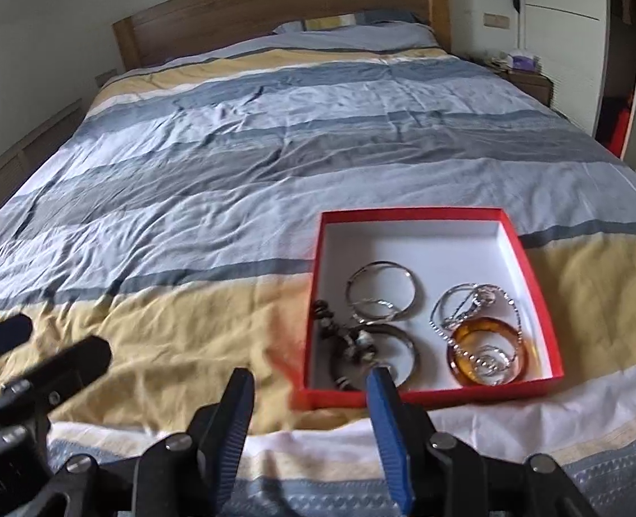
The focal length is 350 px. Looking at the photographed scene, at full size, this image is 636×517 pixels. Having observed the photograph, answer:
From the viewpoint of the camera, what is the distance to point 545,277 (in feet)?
1.00

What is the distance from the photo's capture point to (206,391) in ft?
0.86

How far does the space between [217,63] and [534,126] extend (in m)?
1.29

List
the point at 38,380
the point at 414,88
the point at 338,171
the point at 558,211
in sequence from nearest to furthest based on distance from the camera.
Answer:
the point at 38,380 → the point at 558,211 → the point at 338,171 → the point at 414,88

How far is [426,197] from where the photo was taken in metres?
0.43

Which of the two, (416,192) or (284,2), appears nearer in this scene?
(416,192)

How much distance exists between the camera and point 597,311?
0.26 metres

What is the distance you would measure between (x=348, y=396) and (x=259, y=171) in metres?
0.41

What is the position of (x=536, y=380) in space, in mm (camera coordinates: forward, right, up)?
(206, 162, -86)

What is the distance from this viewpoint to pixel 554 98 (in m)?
1.38

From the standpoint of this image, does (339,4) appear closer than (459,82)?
No

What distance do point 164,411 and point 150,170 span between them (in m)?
0.53

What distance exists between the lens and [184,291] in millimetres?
359

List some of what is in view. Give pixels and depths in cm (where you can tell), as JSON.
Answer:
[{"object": "bedside table", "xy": [530, 81], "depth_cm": 137.4}, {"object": "dark bangle", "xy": [391, 357]}, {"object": "silver chain", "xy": [475, 301]}, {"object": "red box", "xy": [414, 215], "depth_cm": 36.4}, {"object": "amber bangle", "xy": [490, 354]}]

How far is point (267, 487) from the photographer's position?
0.18 meters

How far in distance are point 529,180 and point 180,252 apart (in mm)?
502

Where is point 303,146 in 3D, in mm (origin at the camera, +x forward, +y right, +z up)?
(600, -26, 202)

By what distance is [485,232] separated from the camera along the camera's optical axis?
1.187ft
